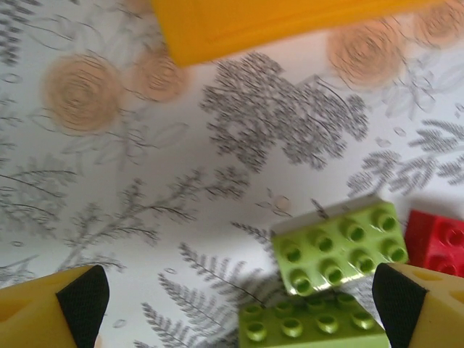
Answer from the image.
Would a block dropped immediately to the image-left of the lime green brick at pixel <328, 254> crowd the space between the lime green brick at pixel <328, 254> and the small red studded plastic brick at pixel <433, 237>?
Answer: No.
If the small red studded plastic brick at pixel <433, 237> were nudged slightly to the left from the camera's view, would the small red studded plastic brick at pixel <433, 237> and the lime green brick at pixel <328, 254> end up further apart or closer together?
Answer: Closer together.
